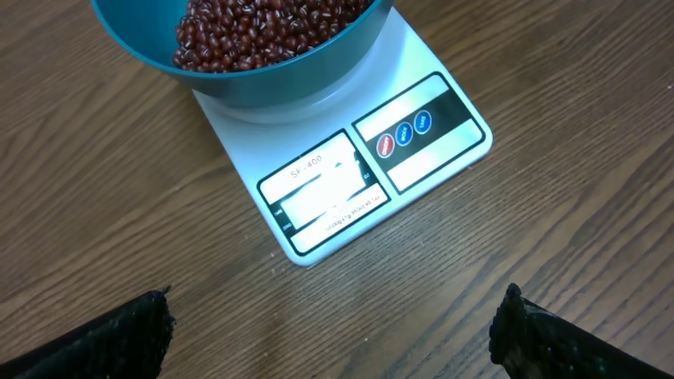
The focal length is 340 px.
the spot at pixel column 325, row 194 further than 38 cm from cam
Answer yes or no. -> No.
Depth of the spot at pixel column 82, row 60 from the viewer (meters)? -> Roughly 0.286 m.
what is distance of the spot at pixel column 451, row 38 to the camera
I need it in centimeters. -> Roughly 25.1 cm.
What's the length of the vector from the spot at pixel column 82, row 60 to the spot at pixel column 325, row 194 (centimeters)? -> Roughly 24.7 cm.
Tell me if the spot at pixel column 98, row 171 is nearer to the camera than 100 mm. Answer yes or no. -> No.
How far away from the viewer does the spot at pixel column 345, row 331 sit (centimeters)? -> Roughly 20.9 cm.
